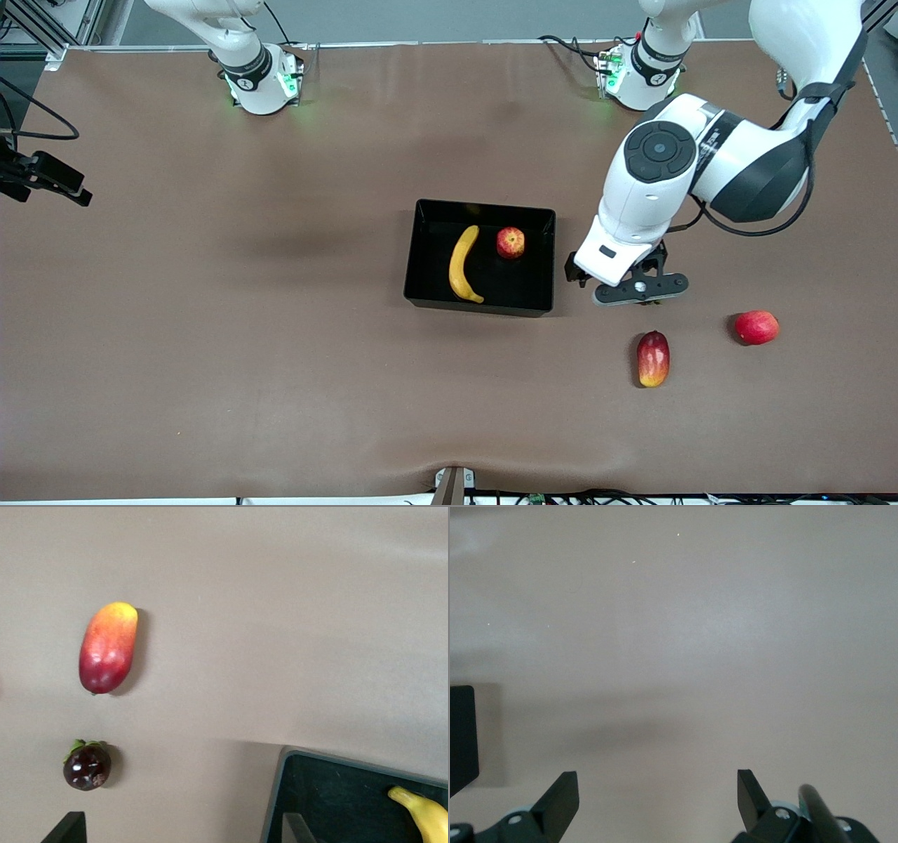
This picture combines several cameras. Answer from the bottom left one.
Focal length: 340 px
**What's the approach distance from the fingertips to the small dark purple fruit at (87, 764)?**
10.0 inches.

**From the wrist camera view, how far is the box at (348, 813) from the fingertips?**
13.0 inches.

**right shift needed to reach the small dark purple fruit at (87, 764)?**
No.

